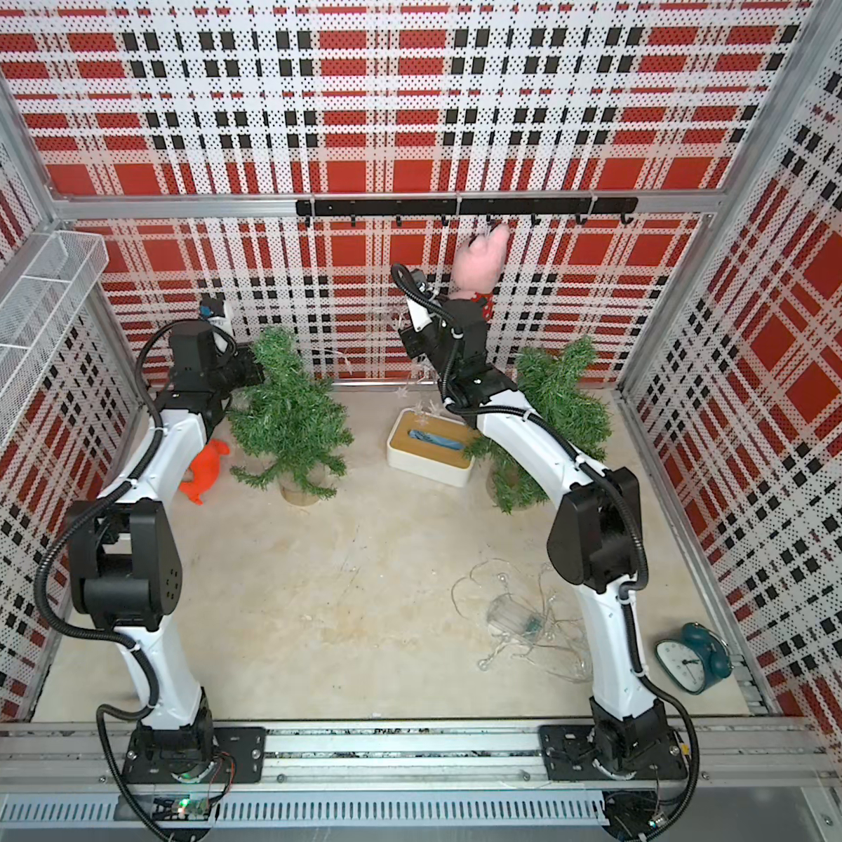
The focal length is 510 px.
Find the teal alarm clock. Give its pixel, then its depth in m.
(695, 659), 0.770 m
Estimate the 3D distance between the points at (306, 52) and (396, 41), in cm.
13.2
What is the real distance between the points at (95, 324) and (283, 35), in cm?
66.4
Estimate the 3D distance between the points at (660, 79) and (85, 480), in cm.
123.2
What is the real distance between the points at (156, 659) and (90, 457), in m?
0.638
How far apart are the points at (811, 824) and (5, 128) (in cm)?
154.5
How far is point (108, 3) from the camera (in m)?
0.708
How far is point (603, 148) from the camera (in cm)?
86.0
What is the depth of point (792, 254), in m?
0.798
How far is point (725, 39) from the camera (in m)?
0.749
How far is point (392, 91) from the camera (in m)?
0.795
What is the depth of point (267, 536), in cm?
98.8
